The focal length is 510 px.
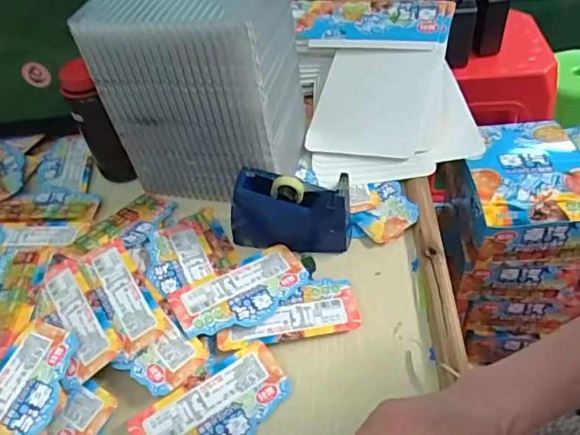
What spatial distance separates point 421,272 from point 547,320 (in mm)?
348

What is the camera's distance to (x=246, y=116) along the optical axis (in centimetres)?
54.1

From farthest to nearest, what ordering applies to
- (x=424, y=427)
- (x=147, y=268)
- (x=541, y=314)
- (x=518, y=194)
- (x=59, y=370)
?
(x=541, y=314) > (x=518, y=194) > (x=147, y=268) > (x=59, y=370) > (x=424, y=427)

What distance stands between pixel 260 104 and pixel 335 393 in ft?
0.976

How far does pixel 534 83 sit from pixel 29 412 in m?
1.086

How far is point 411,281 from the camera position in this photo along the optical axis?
0.554 meters

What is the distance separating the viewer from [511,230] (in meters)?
0.634

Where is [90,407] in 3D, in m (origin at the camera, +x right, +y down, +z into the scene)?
(-0.185, 0.176, 0.462)

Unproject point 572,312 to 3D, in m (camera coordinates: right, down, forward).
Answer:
(0.413, 0.138, 0.758)

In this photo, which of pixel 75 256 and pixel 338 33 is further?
pixel 338 33

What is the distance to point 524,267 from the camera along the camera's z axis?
2.289ft

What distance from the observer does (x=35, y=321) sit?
0.497m

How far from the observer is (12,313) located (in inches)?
20.05

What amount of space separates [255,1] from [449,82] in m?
0.364

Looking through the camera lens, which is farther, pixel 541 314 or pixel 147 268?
pixel 541 314

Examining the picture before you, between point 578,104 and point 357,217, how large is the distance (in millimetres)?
1079

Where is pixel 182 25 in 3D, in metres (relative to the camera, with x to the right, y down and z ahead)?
(-0.102, -0.183, 0.480)

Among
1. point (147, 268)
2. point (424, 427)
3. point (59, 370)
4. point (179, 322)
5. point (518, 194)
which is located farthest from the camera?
point (518, 194)

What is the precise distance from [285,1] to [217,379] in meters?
0.427

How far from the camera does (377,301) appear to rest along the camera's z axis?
21.16 inches

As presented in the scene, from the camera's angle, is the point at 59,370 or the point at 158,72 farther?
the point at 158,72

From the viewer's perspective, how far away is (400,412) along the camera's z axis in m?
0.333

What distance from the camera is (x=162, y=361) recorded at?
1.607ft
